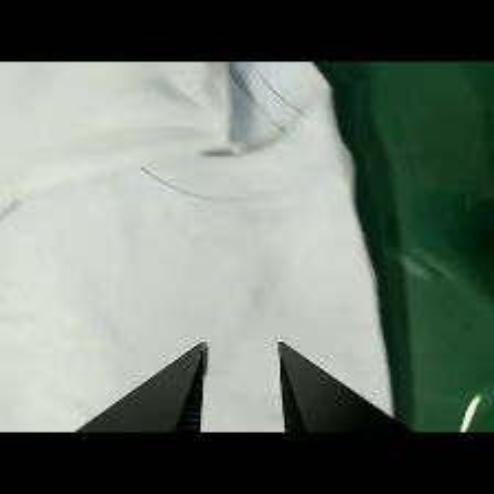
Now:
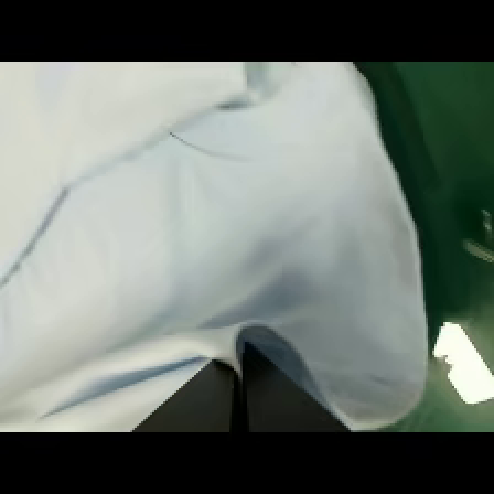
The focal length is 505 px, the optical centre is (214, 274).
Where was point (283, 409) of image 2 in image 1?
on the gripper
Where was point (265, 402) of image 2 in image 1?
on the gripper
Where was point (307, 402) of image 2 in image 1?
on the gripper
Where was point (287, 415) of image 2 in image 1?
on the gripper
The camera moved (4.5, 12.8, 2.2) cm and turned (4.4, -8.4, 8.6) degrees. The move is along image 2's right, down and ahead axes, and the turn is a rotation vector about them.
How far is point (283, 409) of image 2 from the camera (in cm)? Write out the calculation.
In image 1: it moves with the camera, so can't triangulate
Depth by eye ≈ 11.4 cm
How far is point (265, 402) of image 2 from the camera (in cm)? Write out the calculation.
In image 1: it moves with the camera, so can't triangulate
Depth by eye ≈ 11.9 cm
